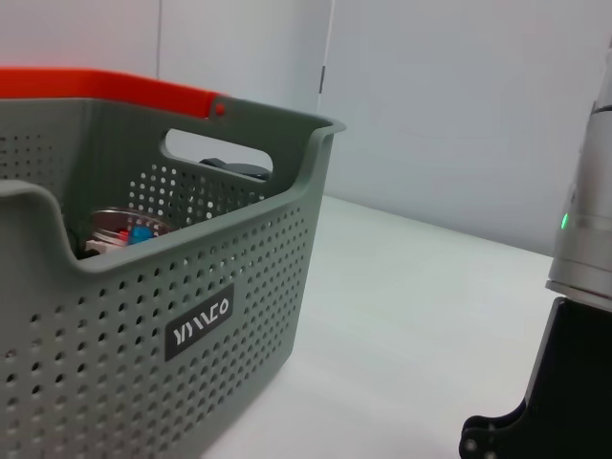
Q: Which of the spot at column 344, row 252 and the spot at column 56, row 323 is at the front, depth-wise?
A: The spot at column 56, row 323
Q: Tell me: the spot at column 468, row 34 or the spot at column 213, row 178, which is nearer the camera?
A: The spot at column 213, row 178
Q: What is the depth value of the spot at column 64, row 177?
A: 20.0 in
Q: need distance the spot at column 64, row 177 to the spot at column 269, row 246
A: 9.8 in
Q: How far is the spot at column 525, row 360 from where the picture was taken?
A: 20.5 in
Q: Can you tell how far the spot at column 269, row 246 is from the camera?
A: 13.9 in
